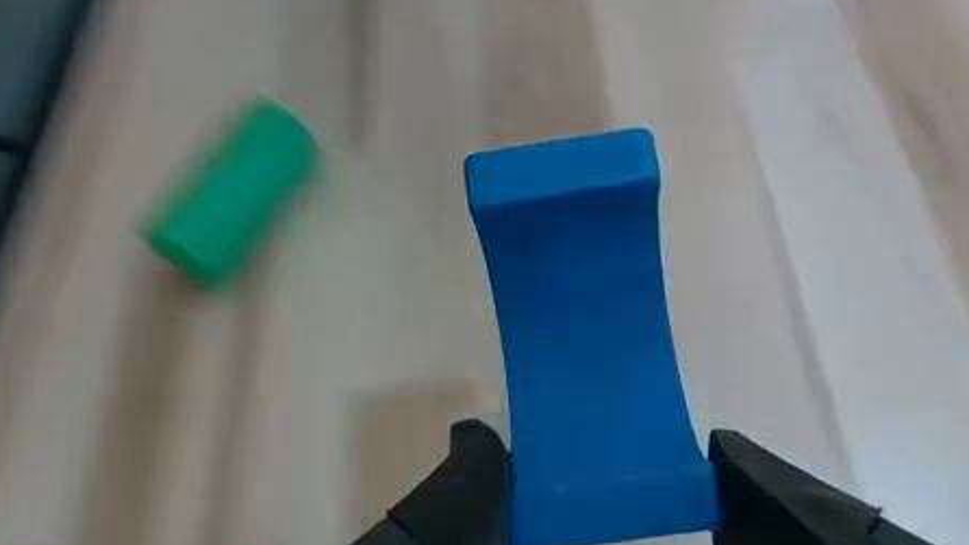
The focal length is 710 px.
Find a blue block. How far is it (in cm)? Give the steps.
Position in the image: (613, 472)
Endpoints: (564, 140), (616, 538)
Size in pixels = sqrt((616 - 564)^2 + (538 - 140)^2) = 401 px
Physical size ≈ 5.8 cm
Depth = focal length * physical size / size in pixels = 710 * 5.8 / 401 = 10.3 cm
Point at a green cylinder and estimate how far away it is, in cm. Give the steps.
Position in the image: (209, 229)
Endpoints: (179, 269), (292, 117)
Size in pixels = sqrt((292 - 179)^2 + (269 - 117)^2) = 189 px
Physical size ≈ 6.3 cm
Depth = focal length * physical size / size in pixels = 710 * 6.3 / 189 = 23.7 cm
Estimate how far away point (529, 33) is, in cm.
27.4
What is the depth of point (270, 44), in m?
0.301
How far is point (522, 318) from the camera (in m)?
0.108
